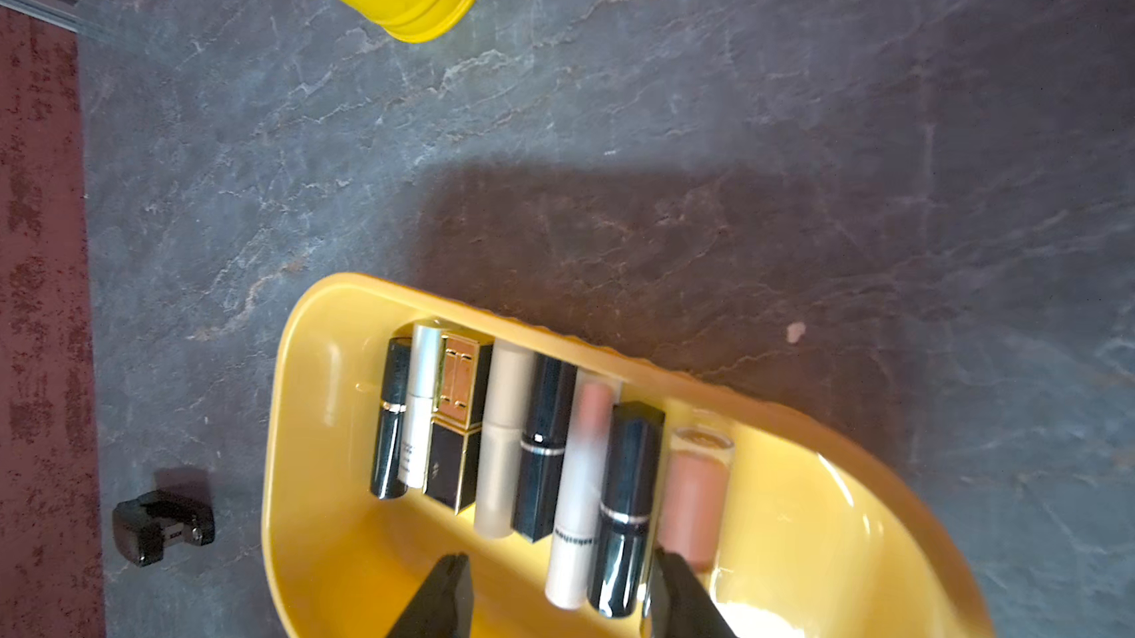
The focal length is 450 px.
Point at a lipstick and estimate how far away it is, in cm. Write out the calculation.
Location: (638, 421)
Edge pixels: (611, 617), (640, 402)
Apparent size = √((640 - 611)² + (617 - 402)²) = 217 px
Real size ≈ 7.9 cm
Distance = focal length · real size / apparent size = 450 · 7.9 / 217 = 16.4 cm
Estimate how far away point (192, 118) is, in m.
0.356
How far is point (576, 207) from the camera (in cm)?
19.8
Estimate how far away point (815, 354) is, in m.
0.157
